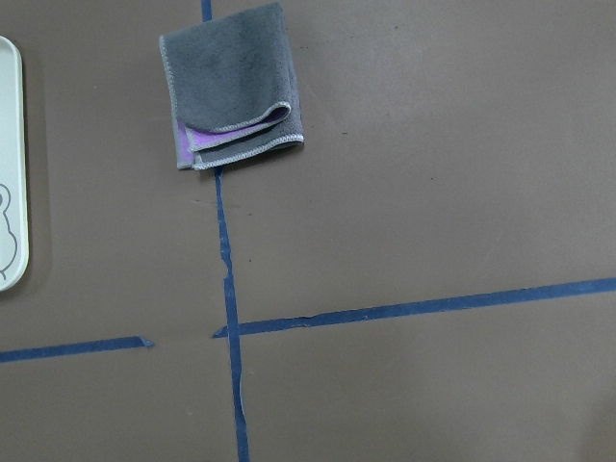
Between the point at <100, 18> and the point at <349, 407>, the nearer to the camera turns out to be the point at <349, 407>.
Measured from the camera, the point at <156, 47> is forty-four centimetres away.
The distance from the point at <509, 444> to the point at <313, 299> is eighteen centimetres.
